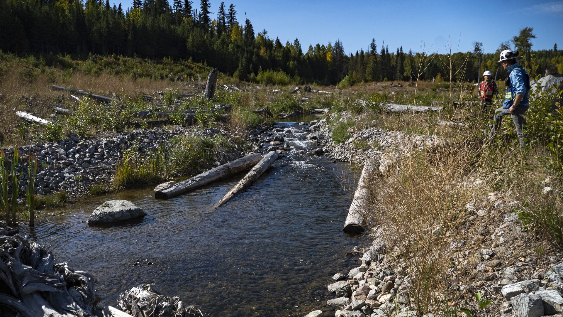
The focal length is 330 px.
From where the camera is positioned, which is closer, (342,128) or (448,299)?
(448,299)

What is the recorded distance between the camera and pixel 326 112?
1945cm

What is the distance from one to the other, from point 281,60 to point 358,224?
191 ft

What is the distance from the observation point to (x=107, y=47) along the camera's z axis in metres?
44.7

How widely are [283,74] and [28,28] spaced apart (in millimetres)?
30268

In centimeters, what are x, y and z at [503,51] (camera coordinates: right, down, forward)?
(386, -186, 574)

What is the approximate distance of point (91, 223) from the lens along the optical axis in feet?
19.7

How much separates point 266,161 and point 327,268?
218 inches

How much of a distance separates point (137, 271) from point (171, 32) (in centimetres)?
5198

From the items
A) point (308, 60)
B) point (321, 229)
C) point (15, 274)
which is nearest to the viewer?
point (15, 274)

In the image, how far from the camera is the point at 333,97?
26.4m

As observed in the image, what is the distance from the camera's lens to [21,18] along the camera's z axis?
3791 cm

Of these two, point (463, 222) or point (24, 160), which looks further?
point (24, 160)

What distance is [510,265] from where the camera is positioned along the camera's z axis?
325cm

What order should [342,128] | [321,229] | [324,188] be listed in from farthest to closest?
[342,128] → [324,188] → [321,229]

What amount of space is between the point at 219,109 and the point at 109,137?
4785mm

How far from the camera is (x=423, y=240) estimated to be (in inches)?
115

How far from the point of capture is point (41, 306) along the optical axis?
7.91ft

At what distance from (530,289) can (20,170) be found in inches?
346

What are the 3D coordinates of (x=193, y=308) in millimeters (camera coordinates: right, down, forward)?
(-897, 1525, 3369)

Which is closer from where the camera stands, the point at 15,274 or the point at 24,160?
the point at 15,274

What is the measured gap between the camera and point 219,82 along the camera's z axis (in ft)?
112

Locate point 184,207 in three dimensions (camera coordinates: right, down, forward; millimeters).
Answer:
(-2058, 1034, 7031)
